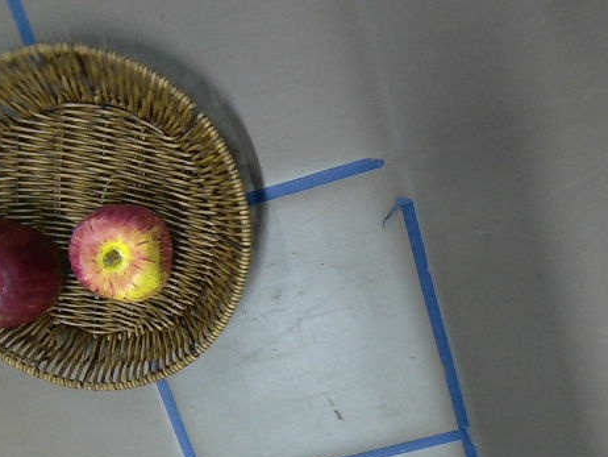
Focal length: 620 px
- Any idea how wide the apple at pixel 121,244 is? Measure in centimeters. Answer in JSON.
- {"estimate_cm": 6.9}
